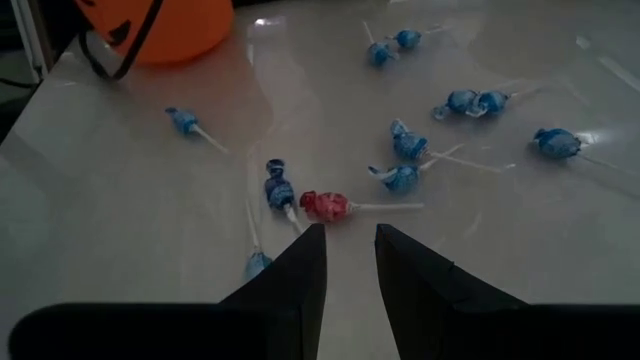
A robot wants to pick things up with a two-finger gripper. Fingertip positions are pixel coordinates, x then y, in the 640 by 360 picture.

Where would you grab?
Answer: [[318, 237], [330, 187]]

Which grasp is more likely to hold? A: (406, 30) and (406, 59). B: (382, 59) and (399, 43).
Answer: A

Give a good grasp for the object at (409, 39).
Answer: [[394, 33], [417, 54]]

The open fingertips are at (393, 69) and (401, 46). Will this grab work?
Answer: No

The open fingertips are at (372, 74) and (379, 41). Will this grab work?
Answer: Yes

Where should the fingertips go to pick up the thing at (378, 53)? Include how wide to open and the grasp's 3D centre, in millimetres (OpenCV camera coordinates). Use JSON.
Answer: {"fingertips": [[373, 74], [382, 40]], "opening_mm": 66, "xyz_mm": [59, -132, 342]}

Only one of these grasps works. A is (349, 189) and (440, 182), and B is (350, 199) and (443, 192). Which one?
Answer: A

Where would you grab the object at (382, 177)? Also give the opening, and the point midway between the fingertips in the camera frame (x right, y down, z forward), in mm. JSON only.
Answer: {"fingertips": [[387, 166], [404, 203]], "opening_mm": 35, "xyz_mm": [52, 1, 233]}

